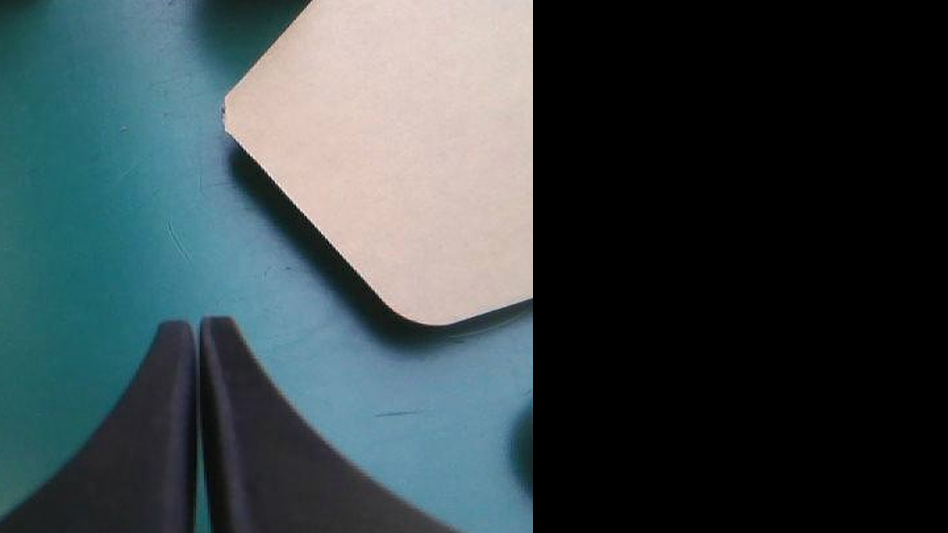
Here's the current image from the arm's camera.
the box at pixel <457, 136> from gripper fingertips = 186 mm.
